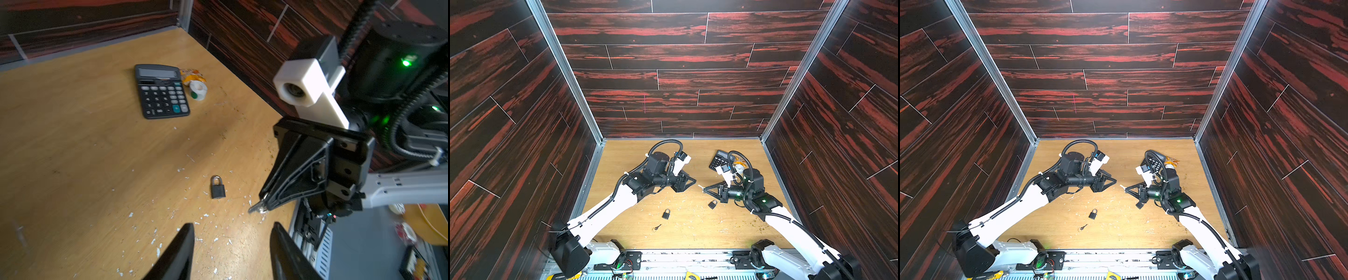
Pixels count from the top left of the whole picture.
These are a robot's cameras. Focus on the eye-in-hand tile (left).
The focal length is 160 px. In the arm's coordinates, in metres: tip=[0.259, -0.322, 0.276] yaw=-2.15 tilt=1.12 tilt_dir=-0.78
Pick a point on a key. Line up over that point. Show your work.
Key: pixel (256, 208)
Spot straight below the gripper: (176, 253)
Error right in the image ≈ 0.049 m
Error up in the image ≈ 0.028 m
Image right, in the arm's axes = (cos(yaw), sin(yaw)) = (cos(-2.15), sin(-2.15)) = (-0.547, -0.837)
Image up, in the arm's axes = (-sin(yaw), cos(yaw)) = (0.837, -0.547)
Move = error right × image right + error up × image up = 0.049 × (-0.547, -0.837) + 0.028 × (0.837, -0.547) = (-0.003, -0.056) m
Target = tip + move = (0.259, -0.322) + (-0.003, -0.056) = (0.256, -0.378) m
Distance to move = √((-0.003)² + (-0.056)²) = 0.056 m
Already lined up (within 0.02 m)? 0.056 ≥ 0.02, so no
